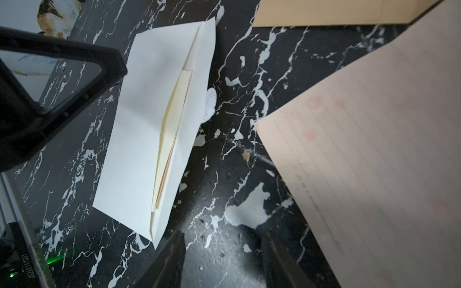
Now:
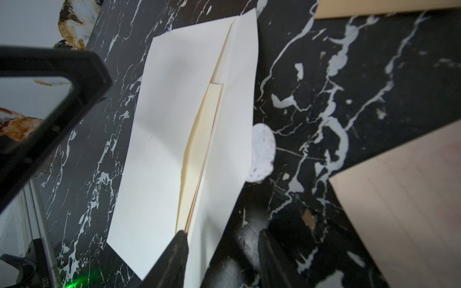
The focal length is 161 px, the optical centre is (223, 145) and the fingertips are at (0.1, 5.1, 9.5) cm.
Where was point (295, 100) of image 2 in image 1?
[240, 80]
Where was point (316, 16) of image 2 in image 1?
[253, 25]
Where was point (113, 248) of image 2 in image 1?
[99, 209]
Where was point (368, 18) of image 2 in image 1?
[281, 28]
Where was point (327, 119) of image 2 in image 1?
[257, 91]
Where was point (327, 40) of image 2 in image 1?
[259, 41]
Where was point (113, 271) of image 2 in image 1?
[99, 228]
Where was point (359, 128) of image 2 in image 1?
[274, 95]
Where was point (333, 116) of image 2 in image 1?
[261, 89]
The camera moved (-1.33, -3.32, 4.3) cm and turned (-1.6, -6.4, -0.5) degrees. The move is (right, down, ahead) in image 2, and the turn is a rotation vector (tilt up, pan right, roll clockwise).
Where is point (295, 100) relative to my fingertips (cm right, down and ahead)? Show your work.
Same point in image 1: (240, 80)
Lens distortion: small
With the camera's turn undone = (240, 80) rotated by (1.6, 6.4, 0.5) degrees = (259, 74)
Shift in x = 259 - 295 = -36 px
Pixels from centre = 259 - 223 = 36 px
Depth = (focal length * move right - pixels from centre * move ahead) / shift = (161 * (-1.33) - 36 * 4.3) / (-36) = (-214.13 - 154.8) / (-36) = -368.93 / (-36) = 10.2 cm
Right of the camera ≈ 4.6 cm
Down from the camera ≈ -2.7 cm
Offset = (right, down, depth) - fingertips = (4.6, -2.7, 10.2) - (0.1, 5.1, 9.5) = (4.5, -7.8, 0.7) cm
Between the fingers? no
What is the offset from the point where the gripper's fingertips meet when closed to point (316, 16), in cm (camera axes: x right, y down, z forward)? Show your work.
Same point in image 1: (253, 25)
Lens distortion: small
With the camera's turn undone = (253, 25) rotated by (1.6, 6.4, 0.5) degrees = (274, 15)
Shift in x = 274 - 316 = -42 px
Pixels from centre = 274 - 223 = 51 px
Depth = (focal length * move right - pixels from centre * move ahead) / shift = (161 * (-1.33) - 51 * 4.3) / (-42) = (-214.13 - 219.3) / (-42) = -433.43 / (-42) = 10.3 cm
Right of the camera ≈ 6.0 cm
Down from the camera ≈ -7.7 cm
Offset = (right, down, depth) - fingertips = (6.0, -7.7, 10.3) - (0.1, 5.1, 9.5) = (5.9, -12.8, 0.8) cm
Between the fingers? no
